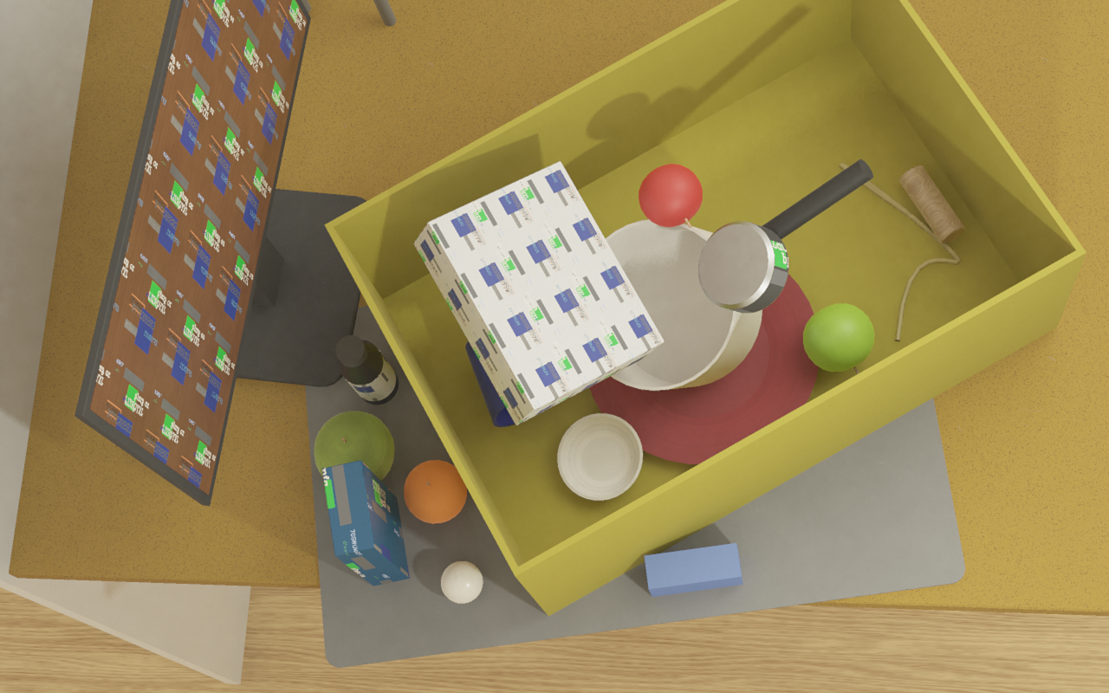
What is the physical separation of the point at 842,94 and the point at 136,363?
831mm

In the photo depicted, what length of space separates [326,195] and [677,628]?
3.212ft

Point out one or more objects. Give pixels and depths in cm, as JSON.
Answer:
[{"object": "cylinder", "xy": [931, 204], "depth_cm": 191.3}, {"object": "box", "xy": [365, 523], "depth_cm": 175.7}]

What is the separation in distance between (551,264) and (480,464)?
0.267 metres

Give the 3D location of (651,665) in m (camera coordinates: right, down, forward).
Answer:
(0.141, 0.466, 2.684)

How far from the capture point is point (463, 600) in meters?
1.859

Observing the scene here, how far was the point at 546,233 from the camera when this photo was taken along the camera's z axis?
177.7 cm

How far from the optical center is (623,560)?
1.820 meters

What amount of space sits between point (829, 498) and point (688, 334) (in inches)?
8.70

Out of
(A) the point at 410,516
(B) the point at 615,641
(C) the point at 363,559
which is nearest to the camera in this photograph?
(C) the point at 363,559

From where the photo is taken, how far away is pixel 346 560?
1.779 meters

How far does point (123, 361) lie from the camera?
1.593 metres

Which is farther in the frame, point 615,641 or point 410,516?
point 615,641

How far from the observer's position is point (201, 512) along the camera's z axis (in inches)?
77.10

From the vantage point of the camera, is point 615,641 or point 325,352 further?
point 615,641

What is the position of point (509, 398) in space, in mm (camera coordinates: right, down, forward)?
(-44, 50, 1763)

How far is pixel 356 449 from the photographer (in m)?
1.873

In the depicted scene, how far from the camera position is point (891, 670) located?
2635 mm
